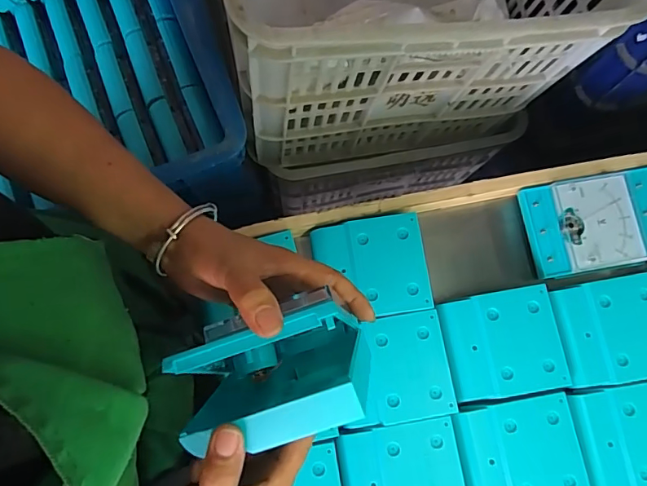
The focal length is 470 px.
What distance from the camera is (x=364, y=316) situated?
13.65 inches

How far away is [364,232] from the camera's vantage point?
49.2 cm

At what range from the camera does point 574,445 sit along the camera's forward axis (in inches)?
17.72

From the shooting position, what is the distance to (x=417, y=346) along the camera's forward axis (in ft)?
1.54

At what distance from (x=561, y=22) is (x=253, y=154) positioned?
41.0 cm

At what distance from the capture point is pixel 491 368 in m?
0.47

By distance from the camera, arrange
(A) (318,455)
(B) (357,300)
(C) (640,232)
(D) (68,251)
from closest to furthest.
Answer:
(D) (68,251), (B) (357,300), (A) (318,455), (C) (640,232)

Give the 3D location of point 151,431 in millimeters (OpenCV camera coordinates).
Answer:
(-131, 144, 360)

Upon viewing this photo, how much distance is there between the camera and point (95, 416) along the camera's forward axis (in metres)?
0.18

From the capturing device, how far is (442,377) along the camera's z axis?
466 millimetres

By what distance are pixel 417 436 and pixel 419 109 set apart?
15.42 inches

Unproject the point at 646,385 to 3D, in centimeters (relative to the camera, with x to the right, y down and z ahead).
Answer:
(31.4, 13.8, 45.9)

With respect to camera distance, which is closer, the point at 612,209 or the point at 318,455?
the point at 318,455

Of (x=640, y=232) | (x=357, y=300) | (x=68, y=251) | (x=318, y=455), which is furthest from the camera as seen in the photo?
(x=640, y=232)

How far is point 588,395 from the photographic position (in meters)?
0.46

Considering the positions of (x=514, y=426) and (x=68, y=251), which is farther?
(x=514, y=426)

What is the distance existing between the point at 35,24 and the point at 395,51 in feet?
1.68

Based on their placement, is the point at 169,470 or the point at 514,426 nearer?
the point at 169,470

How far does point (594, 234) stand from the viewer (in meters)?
0.50

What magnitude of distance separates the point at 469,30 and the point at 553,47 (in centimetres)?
13.4

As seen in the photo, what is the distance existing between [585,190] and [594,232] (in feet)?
0.15

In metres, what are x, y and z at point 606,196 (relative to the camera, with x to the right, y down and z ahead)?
(0.303, -0.049, 0.504)

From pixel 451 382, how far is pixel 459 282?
0.347 feet
